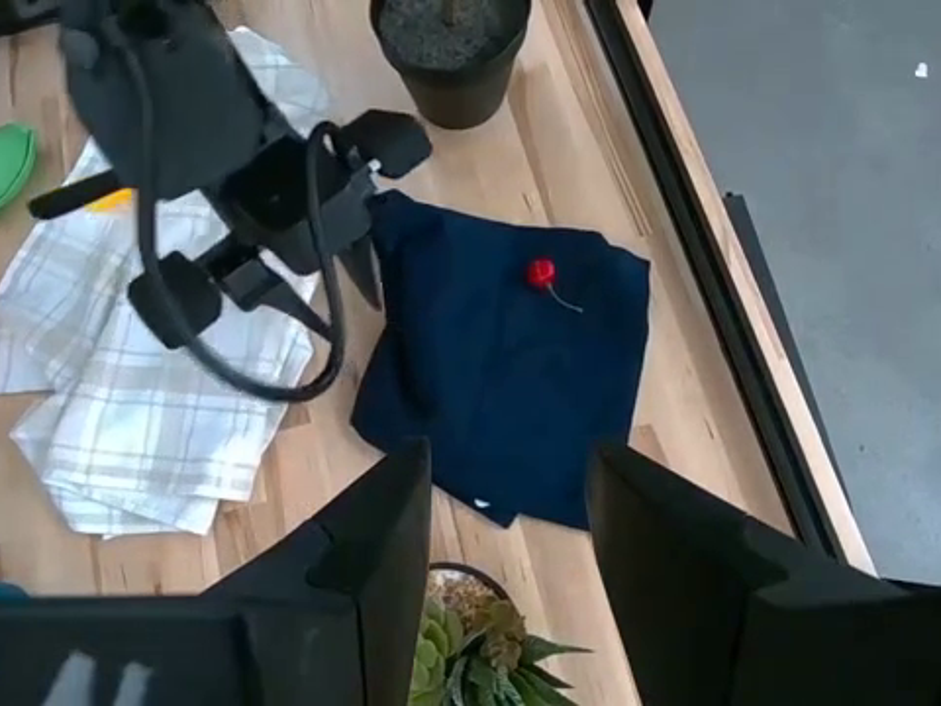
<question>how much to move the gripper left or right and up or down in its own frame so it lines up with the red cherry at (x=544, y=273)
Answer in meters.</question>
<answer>Aligning the claw with the red cherry at (x=544, y=273) in the gripper's own frame takes 0.055 meters to the right and 0.061 meters down.</answer>
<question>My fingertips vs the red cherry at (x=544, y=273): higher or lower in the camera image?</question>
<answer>The fingertips are lower in the camera image.</answer>
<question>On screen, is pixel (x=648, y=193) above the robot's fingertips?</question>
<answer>Yes.</answer>
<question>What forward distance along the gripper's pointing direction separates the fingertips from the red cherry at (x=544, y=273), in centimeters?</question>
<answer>For the fingertips to be even with the red cherry at (x=544, y=273), the arm must advance 38.9 centimeters.</answer>
